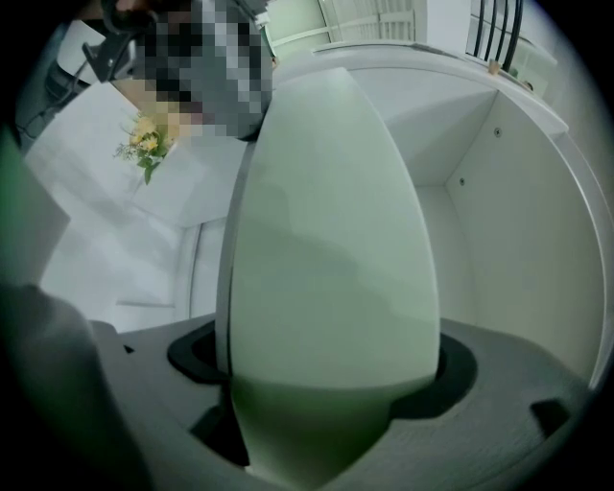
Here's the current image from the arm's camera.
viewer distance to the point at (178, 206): 30.8 centimeters
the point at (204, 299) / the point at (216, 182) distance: 32.8 centimeters
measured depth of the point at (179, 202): 29.4 centimeters
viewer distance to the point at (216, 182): 25.3 centimeters
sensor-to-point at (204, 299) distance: 35.3 centimeters
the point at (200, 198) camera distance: 29.4 centimeters
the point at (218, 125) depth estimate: 6.1 centimeters
